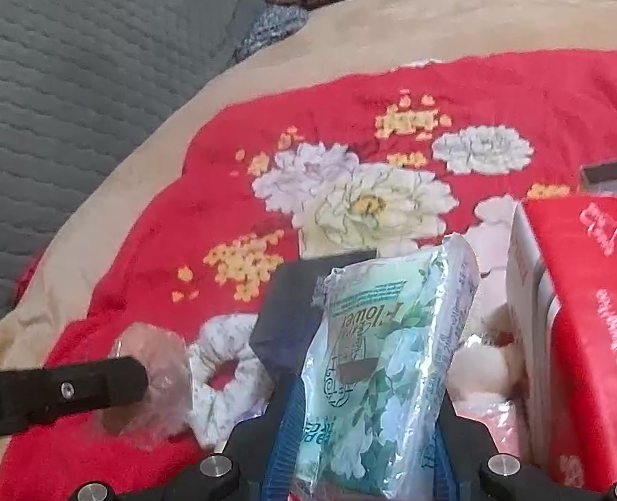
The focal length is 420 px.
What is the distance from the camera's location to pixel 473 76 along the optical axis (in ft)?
1.787

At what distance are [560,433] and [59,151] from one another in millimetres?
866

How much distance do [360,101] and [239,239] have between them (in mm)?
294

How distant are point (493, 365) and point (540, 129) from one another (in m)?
0.330

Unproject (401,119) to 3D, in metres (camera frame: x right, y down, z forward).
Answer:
(0.117, -0.172, 0.519)

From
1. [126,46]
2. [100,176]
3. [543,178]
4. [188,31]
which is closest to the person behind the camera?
[543,178]

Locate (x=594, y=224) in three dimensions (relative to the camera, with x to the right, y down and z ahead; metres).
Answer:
(0.145, -0.016, 0.180)

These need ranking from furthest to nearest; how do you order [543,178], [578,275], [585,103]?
[585,103]
[543,178]
[578,275]

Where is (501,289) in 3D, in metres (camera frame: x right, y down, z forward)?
(0.133, 0.026, 0.270)

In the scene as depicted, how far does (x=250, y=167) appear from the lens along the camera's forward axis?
22.47 inches

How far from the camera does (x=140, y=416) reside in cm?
15.5

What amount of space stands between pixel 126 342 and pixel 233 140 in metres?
0.497

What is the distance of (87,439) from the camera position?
0.299 meters

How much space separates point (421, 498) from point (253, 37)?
1.566m

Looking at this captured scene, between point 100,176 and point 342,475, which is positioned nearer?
point 342,475

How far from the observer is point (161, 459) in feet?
0.882

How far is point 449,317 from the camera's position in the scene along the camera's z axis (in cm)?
10.6

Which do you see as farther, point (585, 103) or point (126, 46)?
point (126, 46)

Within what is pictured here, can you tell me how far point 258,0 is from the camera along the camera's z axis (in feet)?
5.277

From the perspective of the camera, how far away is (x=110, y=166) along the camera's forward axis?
82.0cm

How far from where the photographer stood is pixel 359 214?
39.4 cm

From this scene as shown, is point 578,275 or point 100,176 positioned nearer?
point 578,275

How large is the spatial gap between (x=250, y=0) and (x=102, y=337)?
1616 millimetres
